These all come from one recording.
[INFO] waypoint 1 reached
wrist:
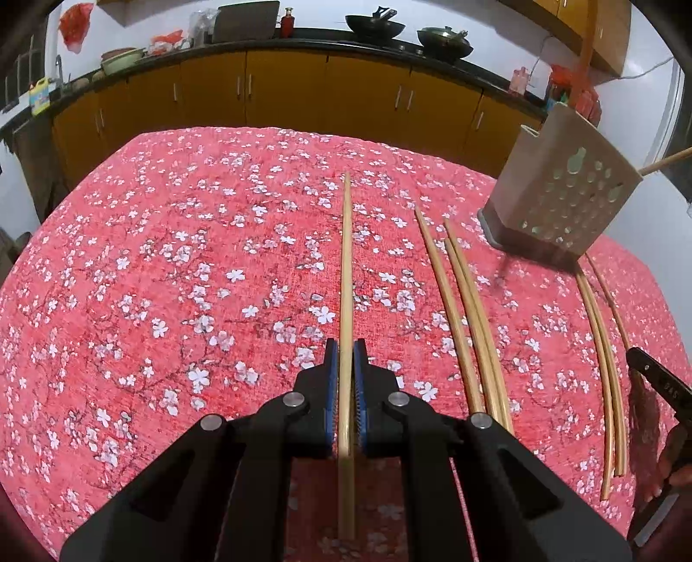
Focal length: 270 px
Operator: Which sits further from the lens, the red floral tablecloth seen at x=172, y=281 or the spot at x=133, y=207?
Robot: The spot at x=133, y=207
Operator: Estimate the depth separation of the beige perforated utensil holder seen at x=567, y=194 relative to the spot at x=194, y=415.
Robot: 5.9cm
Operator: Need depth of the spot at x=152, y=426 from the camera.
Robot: 8.6cm
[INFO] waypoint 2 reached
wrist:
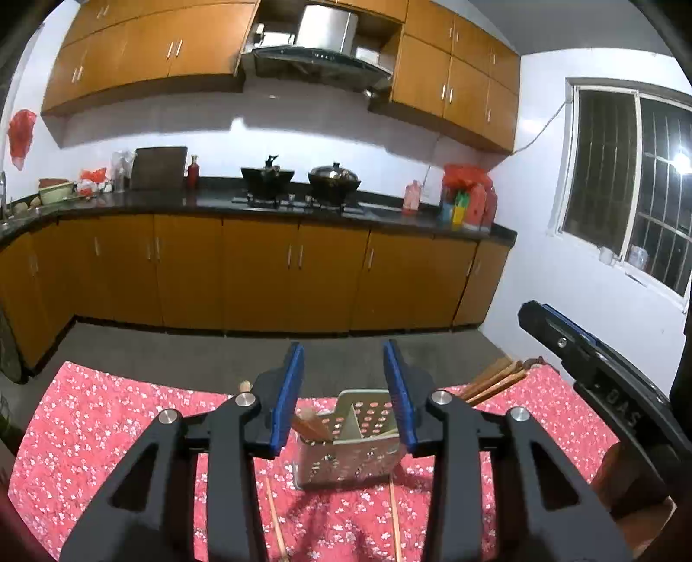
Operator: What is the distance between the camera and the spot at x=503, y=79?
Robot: 136.0cm
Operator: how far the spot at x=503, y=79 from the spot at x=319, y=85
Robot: 145.1cm
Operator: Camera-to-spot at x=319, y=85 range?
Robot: 147.3cm
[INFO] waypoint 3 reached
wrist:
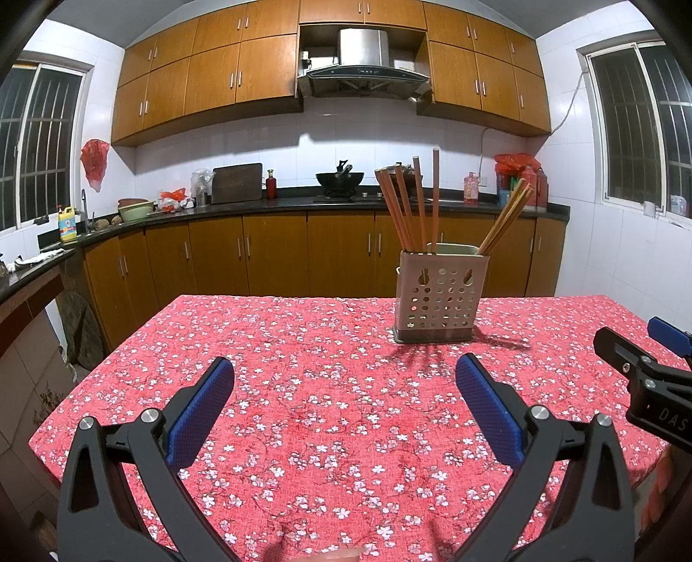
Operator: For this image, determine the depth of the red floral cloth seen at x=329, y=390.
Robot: 30.4cm
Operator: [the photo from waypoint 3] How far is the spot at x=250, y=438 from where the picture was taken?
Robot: 22.4cm
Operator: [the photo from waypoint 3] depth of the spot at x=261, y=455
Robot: 20.5cm
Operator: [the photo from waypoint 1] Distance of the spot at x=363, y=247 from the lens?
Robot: 18.2cm
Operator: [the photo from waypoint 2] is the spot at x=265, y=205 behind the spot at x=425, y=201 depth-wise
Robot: No
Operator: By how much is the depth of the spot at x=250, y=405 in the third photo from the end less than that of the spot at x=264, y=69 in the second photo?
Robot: 107.4cm
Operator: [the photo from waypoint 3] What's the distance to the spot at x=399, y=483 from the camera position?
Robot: 17.8cm
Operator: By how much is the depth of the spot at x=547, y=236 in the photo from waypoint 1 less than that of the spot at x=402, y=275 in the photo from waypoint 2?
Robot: 138.4cm
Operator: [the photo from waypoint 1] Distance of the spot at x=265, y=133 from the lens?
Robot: 28.6cm
